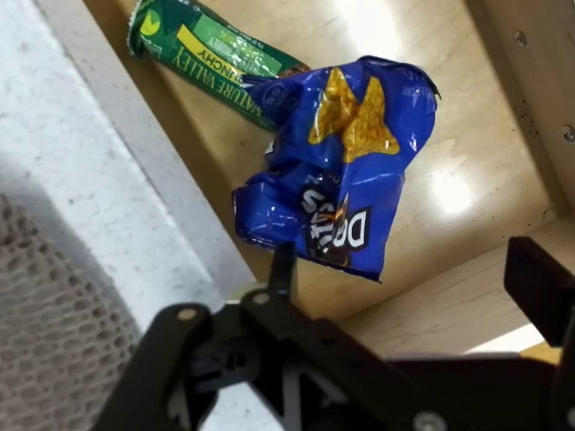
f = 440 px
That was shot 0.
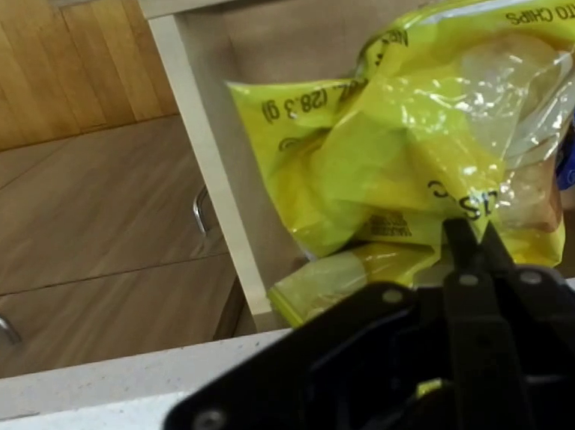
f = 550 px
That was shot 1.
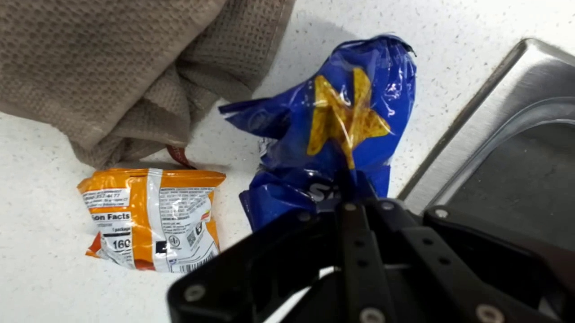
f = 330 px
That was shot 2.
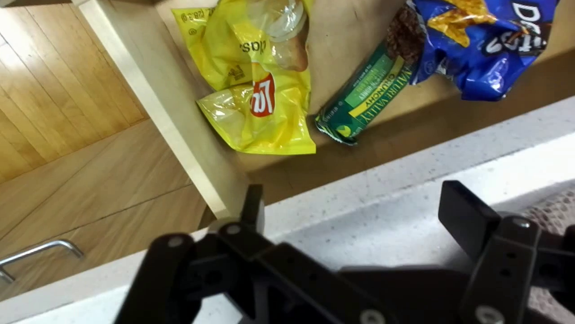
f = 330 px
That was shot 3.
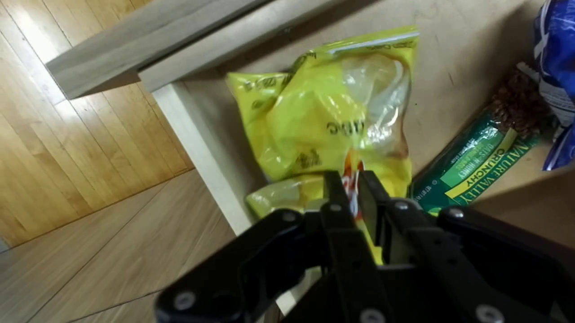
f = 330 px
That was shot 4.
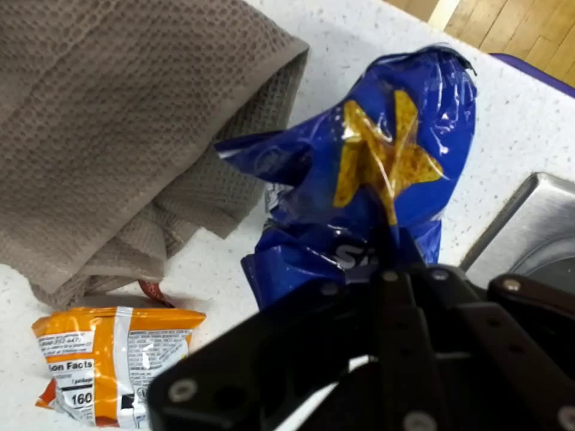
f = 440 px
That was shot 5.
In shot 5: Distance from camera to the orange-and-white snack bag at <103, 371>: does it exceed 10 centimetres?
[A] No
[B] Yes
[B]
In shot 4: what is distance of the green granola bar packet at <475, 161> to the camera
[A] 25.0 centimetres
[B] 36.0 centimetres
[A]
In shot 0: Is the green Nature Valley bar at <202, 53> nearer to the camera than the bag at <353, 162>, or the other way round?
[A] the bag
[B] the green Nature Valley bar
[A]
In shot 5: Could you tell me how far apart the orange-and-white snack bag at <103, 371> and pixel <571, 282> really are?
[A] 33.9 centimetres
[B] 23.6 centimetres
[A]
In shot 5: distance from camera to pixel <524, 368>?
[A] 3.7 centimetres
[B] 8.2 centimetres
[B]
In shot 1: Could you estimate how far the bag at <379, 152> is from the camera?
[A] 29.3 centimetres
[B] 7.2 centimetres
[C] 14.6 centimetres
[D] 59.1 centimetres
[C]
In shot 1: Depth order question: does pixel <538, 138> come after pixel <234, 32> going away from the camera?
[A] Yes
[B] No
[B]
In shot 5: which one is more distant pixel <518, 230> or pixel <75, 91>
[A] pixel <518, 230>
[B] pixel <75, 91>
[A]
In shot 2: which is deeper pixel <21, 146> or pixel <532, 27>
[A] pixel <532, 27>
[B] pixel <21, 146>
[B]
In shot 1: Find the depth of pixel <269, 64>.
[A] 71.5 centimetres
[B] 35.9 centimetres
[B]
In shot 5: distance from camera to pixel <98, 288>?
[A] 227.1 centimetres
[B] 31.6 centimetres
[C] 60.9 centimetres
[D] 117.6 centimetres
[B]
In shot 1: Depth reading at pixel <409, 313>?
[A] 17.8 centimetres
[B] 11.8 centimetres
[B]
